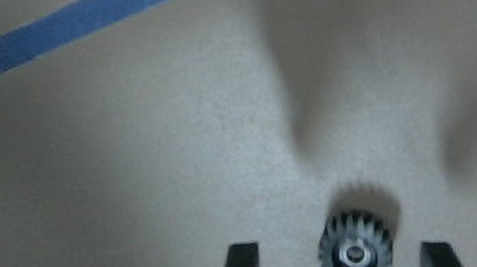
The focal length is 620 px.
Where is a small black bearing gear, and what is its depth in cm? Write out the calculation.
Location: (354, 255)
Edges: (319, 251), (391, 251)
Apparent size = 391 - 319 = 72 px
Real size ≈ 2.2 cm
Distance from the camera = focal length · real size / apparent size = 620 · 2.2 / 72 = 18.9 cm
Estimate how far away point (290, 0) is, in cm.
17.0
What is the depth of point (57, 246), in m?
0.209
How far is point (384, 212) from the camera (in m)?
0.186
